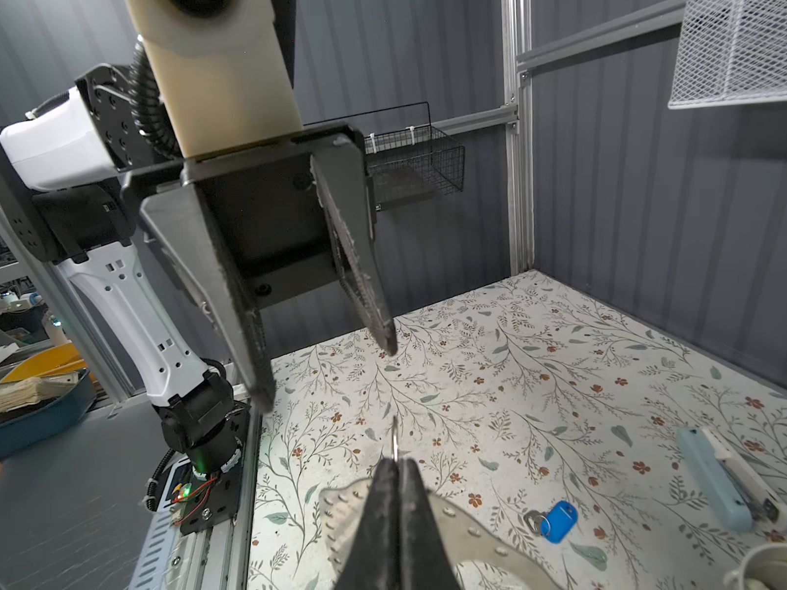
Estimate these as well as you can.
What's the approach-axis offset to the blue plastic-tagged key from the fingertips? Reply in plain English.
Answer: Measured along the approach axis, the fingertips are short of the blue plastic-tagged key by 0.148 m.
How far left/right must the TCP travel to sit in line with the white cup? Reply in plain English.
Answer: For the fingers to line up with the white cup, the hand should shift 0.259 m right.
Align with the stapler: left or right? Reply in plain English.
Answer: The stapler lies to the gripper's right.
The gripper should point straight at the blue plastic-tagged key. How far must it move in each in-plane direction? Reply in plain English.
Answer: The lateral and vertical move bringing the gripper in line with the blue plastic-tagged key is 0.176 m right and 0.286 m down.
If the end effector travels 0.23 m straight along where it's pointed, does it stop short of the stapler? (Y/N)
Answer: N.
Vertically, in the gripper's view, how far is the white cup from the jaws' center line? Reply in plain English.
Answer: Looking through the wrist camera, the vertical separation between the gripper's forward line and the white cup is 0.168 m down.
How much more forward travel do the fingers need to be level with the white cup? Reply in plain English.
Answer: Along where the gripper points, the separation between its tips and the white cup is 0.057 m.
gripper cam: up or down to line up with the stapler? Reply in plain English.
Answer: To be aimed dead at the stapler, I should move in my camera view down.
